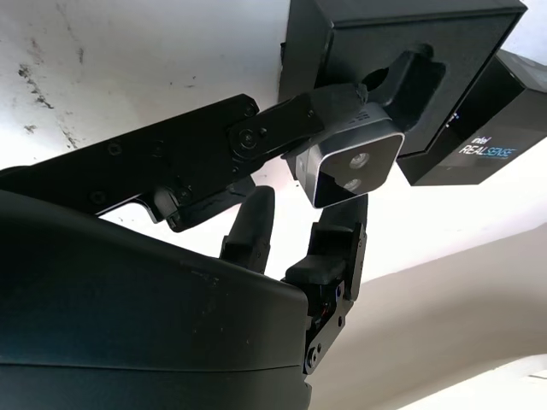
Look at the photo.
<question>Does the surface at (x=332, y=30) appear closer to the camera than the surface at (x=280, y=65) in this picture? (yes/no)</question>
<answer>yes</answer>
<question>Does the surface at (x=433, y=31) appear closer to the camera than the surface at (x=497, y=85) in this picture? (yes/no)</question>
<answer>yes</answer>
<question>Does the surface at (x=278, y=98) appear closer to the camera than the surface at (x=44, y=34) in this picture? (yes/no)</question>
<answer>no</answer>
